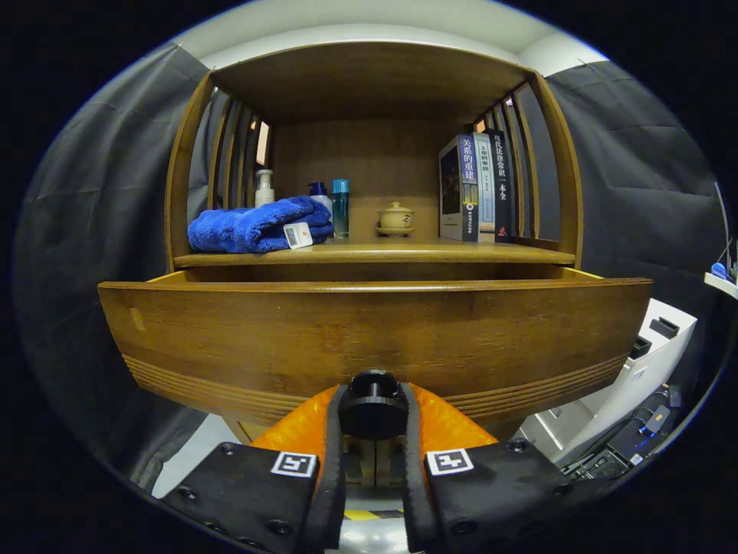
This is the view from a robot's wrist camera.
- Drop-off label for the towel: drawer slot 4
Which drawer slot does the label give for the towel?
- The label gives drawer slot 4 for the towel.
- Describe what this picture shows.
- A gripper with orange and black fingers faces a wooden cabinet with an open drawer, and the shelf above holds a blue towel, bottles, a small lidded cup and some books.
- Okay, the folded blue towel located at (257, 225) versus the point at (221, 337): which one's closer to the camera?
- The point at (221, 337)
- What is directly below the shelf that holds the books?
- A wooden drawer, pulled partly open, is below that shelf.
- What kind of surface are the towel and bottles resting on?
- They are resting on a brown wooden shelf in a cabinet.
